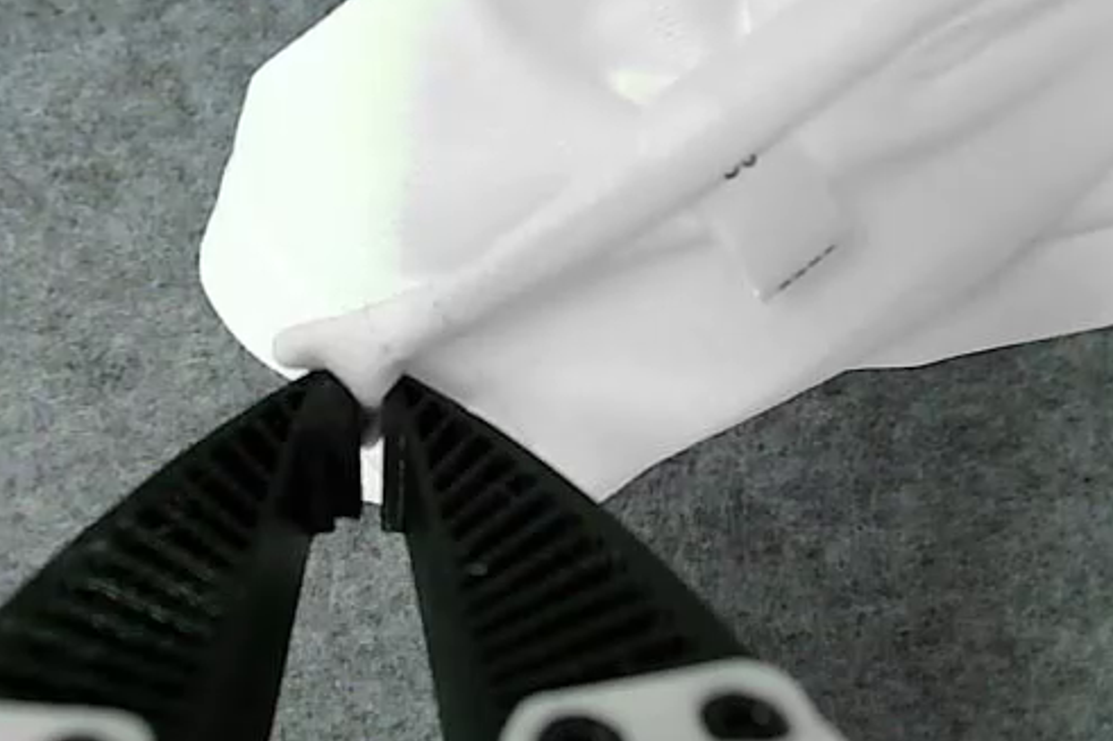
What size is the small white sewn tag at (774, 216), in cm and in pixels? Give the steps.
Actual size ≈ 1.7 cm
Endpoints: (727, 249), (826, 181)
Apparent size = √((826 - 727)² + (249 - 181)²) = 120 px
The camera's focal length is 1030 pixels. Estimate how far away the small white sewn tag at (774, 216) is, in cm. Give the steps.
Distance = focal length × actual size / apparent size = 1030 × 1.7 / 120 = 14.6 cm
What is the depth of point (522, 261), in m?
0.149
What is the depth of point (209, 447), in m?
0.111
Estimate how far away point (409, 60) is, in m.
0.152
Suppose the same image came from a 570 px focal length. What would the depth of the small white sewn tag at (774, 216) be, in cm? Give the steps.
Distance = focal length × actual size / apparent size = 570 × 1.7 / 120 = 8.1 cm
